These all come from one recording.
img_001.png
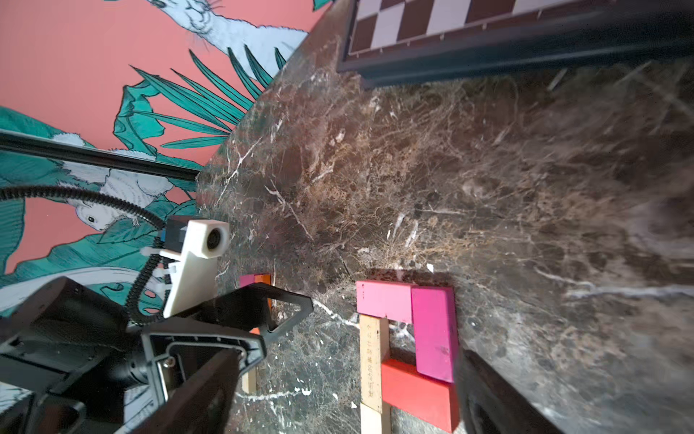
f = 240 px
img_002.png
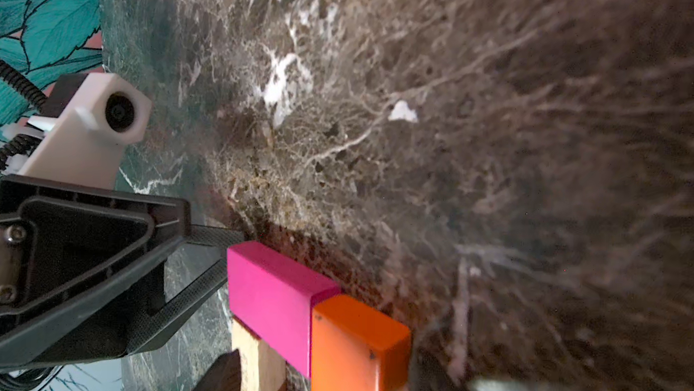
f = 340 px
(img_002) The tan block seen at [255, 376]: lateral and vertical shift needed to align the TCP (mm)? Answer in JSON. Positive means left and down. {"left_mm": 29, "down_mm": 47}
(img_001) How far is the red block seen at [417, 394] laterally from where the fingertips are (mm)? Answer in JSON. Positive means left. {"left_mm": -56}
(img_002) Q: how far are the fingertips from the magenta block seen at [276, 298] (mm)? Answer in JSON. {"estimate_mm": 35}
